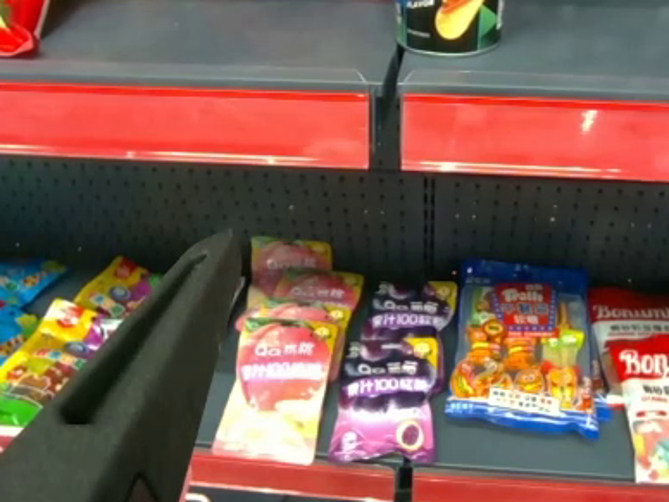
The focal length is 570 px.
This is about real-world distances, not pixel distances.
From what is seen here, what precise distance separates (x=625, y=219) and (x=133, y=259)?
68.6 centimetres

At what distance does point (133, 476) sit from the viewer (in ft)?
0.26

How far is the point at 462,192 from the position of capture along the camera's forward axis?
0.67 meters

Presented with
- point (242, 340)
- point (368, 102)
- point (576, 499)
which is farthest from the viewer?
point (242, 340)

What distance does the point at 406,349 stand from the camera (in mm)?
655

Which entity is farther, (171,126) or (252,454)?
(252,454)

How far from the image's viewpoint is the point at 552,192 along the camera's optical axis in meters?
0.65

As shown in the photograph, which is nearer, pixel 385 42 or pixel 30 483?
pixel 30 483

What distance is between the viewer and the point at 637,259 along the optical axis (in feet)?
2.26

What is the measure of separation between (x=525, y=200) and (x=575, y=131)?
406 mm

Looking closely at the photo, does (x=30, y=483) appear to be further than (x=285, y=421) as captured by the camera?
No

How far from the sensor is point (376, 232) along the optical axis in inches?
29.23

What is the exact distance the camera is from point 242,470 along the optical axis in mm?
598

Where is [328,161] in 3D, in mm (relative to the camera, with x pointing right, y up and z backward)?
(-1, 48, -311)

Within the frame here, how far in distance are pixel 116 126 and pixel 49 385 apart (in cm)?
47.1

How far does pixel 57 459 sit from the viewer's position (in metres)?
0.08

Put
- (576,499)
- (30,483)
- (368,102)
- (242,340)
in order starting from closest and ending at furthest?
(30,483) → (368,102) → (576,499) → (242,340)

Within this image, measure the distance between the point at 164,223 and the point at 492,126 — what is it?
0.61m

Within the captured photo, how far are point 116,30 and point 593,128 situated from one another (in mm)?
312

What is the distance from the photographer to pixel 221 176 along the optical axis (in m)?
0.74

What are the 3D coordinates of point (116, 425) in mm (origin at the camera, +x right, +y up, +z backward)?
(-29, -24, -81)

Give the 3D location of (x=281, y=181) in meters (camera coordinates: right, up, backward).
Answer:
(-0.061, 0.085, -0.720)

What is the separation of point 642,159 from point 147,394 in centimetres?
26.9
